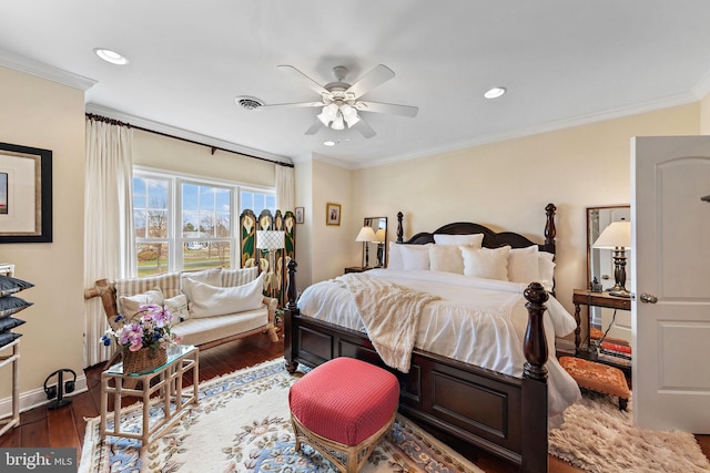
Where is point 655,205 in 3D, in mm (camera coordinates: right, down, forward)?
(2100, -217, 1985)

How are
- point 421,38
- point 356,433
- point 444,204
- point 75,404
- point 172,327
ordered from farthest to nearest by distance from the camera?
point 444,204 → point 172,327 → point 75,404 → point 421,38 → point 356,433

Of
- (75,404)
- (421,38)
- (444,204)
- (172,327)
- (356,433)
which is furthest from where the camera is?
(444,204)

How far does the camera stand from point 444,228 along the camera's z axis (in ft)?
13.4

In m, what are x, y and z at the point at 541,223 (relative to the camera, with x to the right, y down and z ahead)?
(2.24, -0.16, 3.40)

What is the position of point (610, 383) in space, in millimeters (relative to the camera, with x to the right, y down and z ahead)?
(1981, 1143, 2197)

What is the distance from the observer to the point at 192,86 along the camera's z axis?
249 cm

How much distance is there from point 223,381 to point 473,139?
13.3 ft

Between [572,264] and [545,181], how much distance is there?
1.01m

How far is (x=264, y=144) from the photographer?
414cm

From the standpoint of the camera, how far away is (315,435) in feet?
5.31

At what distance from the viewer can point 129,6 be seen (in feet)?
5.23

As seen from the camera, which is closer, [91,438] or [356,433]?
[356,433]

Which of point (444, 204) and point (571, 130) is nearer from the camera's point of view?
point (571, 130)

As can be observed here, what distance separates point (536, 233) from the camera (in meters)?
3.44

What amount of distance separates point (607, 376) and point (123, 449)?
3.53m

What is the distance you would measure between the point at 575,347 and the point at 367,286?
2412 millimetres

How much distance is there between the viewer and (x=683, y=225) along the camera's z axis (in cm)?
194

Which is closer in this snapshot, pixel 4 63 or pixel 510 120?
pixel 4 63

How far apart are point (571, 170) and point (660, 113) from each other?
81 centimetres

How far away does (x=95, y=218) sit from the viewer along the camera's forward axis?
2887mm

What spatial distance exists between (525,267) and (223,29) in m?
3.37

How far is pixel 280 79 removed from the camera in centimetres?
234
